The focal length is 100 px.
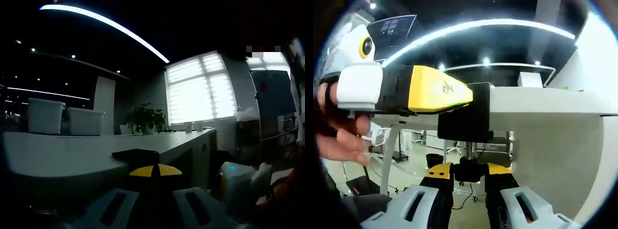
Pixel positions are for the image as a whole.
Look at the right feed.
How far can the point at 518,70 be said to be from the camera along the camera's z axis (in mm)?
3122

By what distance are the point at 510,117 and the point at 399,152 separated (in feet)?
7.712

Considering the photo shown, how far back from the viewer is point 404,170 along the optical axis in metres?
1.114

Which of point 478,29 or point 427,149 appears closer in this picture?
point 478,29

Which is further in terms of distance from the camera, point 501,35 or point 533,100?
point 501,35

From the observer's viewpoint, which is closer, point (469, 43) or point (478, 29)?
point (478, 29)

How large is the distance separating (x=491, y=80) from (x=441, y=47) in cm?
245.8

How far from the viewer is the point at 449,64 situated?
3.264 metres

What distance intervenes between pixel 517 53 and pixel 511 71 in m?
0.944

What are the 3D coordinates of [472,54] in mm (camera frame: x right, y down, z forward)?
(63, -1902, 2769)

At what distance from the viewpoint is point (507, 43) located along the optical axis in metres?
2.114

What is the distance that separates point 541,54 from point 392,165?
4.436m

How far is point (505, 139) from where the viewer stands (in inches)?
47.47

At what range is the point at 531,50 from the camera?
2078 millimetres

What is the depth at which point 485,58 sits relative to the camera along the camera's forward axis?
2851 mm

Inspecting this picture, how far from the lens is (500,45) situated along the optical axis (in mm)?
2263

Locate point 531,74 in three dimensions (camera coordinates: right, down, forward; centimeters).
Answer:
(207.2, -140.0, 279.6)
